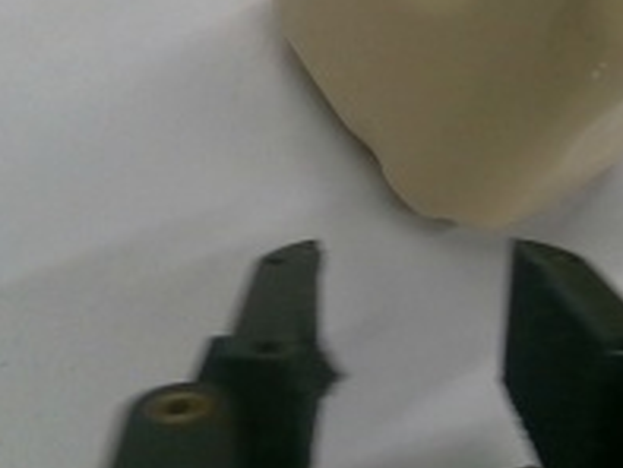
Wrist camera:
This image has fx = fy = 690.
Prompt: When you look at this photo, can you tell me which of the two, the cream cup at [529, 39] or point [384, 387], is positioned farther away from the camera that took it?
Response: Point [384, 387].

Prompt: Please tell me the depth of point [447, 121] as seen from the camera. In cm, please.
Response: 12.6 centimetres.

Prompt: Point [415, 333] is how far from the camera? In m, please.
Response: 0.144 metres.

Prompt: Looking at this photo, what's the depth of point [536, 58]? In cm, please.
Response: 10.4 centimetres.

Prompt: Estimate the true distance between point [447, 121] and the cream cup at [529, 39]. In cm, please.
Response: 2.5 centimetres.

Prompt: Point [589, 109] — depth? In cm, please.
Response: 10.7 centimetres.

